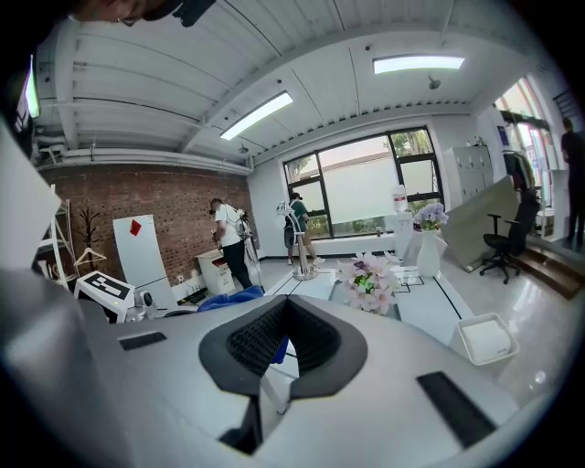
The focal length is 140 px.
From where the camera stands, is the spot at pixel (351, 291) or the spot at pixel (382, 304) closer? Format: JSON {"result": "spot at pixel (382, 304)"}
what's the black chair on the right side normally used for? It's used for sitting on, usually at a desk.
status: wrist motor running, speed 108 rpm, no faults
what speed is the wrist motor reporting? 108 rpm
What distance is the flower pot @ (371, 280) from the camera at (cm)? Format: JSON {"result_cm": 32}
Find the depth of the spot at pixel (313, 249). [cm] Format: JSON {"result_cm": 280}
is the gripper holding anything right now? No, nothing in the jaws.
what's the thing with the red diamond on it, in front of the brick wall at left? It's a tall white panel or cabinet, possibly a fridge.
